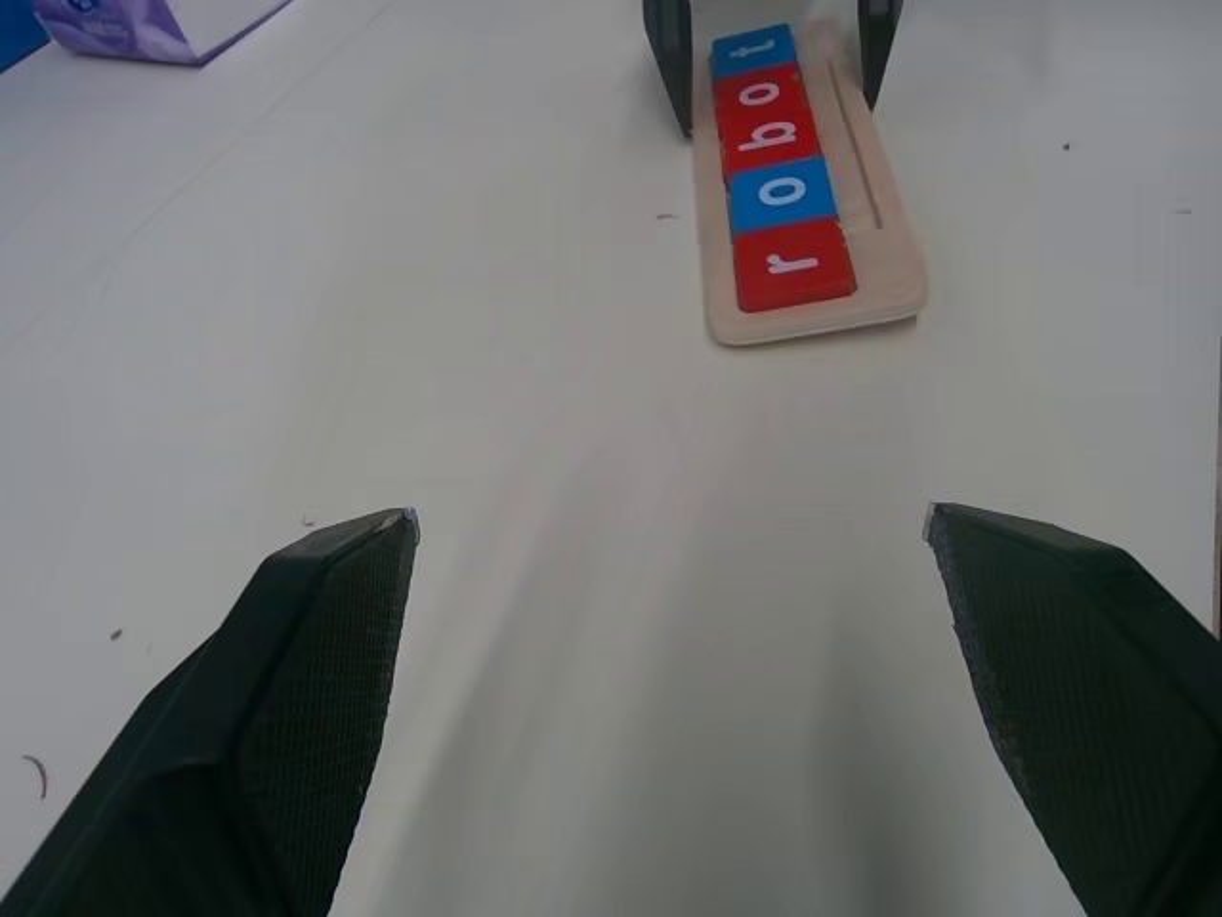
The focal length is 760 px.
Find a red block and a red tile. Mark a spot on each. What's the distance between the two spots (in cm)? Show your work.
Red block: at (787, 266), depth ≈ 21.5 cm
Red tile: at (774, 138), depth ≈ 24.5 cm
Gap across the image ≈ 5.1 cm
Depth gap = 24.5 − 21.5 = 3.0 cm
Total distance = √(gap across the image² + depth gap²) = √(5.1² + 3.0²) = 5.9 cm
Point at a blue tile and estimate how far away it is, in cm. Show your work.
Pixel: (791, 191)
Edges: (730, 205), (830, 185)
Span in the image = √((830 − 730)² + (205 − 185)²) = 102 px
Actual span ≈ 3.0 cm
Distance from the camera = focal length × actual span / span in the image = 760 × 3.0 / 102 = 22.4 cm
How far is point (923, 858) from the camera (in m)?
0.128
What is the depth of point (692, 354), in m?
0.216
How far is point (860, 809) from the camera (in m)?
0.136
